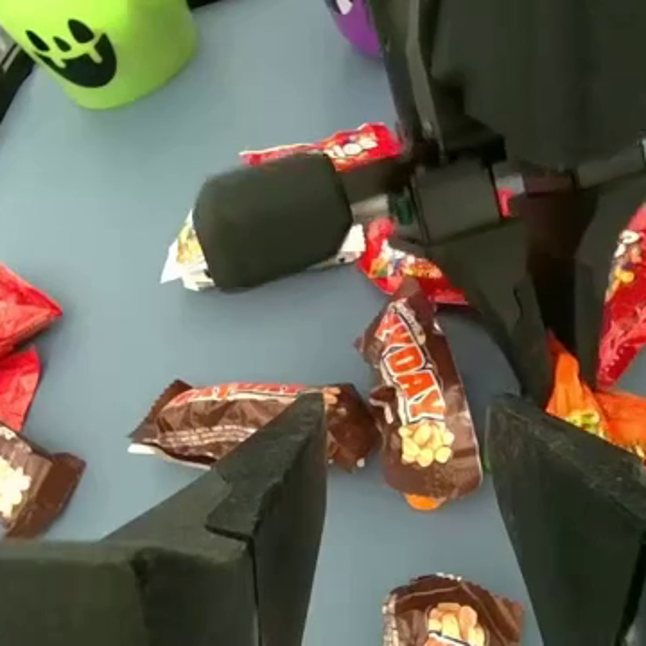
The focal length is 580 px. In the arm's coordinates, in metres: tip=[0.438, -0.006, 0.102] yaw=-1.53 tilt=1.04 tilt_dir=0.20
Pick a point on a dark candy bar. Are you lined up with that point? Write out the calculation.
Dark candy bar: at (431, 465)
Going straight down, the gripper lands at: (469, 578)
Error right in the picture ≈ -0.006 m
Error up in the picture ≈ 0.029 m
Picture right, in the arm's axes = (cos(yaw), sin(yaw)) = (cos(-1.53), sin(-1.53)) = (0.041, -0.999)
Picture up, in the arm's axes = (-sin(yaw), cos(yaw)) = (0.999, 0.041)
Move = error right × picture right + error up × picture up = -0.006 × (0.041, -0.999) + 0.029 × (0.999, 0.041) = (0.029, 0.007) m
New position = tip + move = (0.438, -0.006) + (0.029, 0.007) = (0.467, 0.001) m
Length of the move = √(0.029² + 0.007²) = 0.030 m
Lined up (within 0.02 m)? 0.030 ≥ 0.02, so no
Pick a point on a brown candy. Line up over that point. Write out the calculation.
Brown candy: at (440, 611)
Going straight down, the gripper lands at: (469, 578)
Error right in the picture ≈ -0.008 m
Error up in the picture ≈ -0.013 m
Picture right, in the arm's axes = (cos(yaw), sin(yaw)) = (cos(-1.53), sin(-1.53)) = (0.041, -0.999)
Picture up, in the arm's axes = (-sin(yaw), cos(yaw)) = (0.999, 0.041)
Move = error right × picture right + error up × picture up = -0.008 × (0.041, -0.999) + (-0.013) × (0.999, 0.041) = (-0.013, 0.007) m
New position = tip + move = (0.438, -0.006) + (-0.013, 0.007) = (0.425, 0.001) m
Length of the move = √((-0.013)² + 0.007²) = 0.015 m
Lined up before moving (within 0.02 m)? 0.015 < 0.02, so yes
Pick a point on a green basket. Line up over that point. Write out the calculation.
Green basket: at (112, 45)
Going straight down, the gripper lands at: (469, 578)
Error right in the picture ≈ -0.191 m
Error up in the picture ≈ 0.336 m
Picture right, in the arm's axes = (cos(yaw), sin(yaw)) = (cos(-1.53), sin(-1.53)) = (0.041, -0.999)
Picture up, in the arm's axes = (-sin(yaw), cos(yaw)) = (0.999, 0.041)
Move = error right × picture right + error up × picture up = -0.191 × (0.041, -0.999) + 0.336 × (0.999, 0.041) = (0.328, 0.205) m
New position = tip + move = (0.438, -0.006) + (0.328, 0.205) = (0.766, 0.199) m
Length of the move = √(0.328² + 0.205²) = 0.387 m
Lined up before moving (within 0.02 m)? 0.387 ≥ 0.02, so no
